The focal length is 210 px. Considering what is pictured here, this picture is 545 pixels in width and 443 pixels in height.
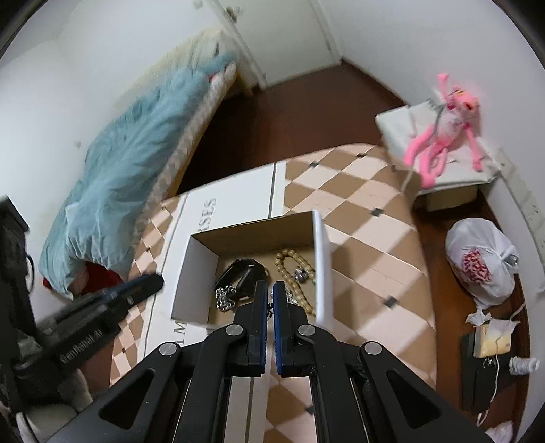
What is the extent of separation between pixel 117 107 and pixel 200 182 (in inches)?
77.04

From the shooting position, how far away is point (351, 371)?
0.188 feet

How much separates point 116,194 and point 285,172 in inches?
18.37

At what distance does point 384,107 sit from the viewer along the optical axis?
108.8 centimetres

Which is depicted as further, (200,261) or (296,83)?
(296,83)

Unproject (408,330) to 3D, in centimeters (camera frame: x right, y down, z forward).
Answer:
(14.4, 11.2, 16.9)

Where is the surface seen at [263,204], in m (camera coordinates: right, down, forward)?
(-0.015, -0.028, 0.358)

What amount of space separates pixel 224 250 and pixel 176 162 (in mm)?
574

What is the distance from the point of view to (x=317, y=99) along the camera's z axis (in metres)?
1.434

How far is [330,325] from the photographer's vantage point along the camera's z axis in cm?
18.6

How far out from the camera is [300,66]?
6.011 ft

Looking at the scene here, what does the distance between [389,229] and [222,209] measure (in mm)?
288

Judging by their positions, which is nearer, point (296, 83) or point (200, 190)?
point (200, 190)

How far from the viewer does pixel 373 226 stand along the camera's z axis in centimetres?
25.5

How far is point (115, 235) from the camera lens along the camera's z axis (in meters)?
0.437

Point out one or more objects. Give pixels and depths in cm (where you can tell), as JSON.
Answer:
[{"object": "thin dark chain", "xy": [270, 310]}, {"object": "beaded bracelet", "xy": [288, 265]}, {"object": "open cardboard box", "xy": [321, 246], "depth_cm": 19.3}]

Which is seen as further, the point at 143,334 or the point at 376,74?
the point at 376,74

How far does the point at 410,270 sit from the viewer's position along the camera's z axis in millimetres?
203
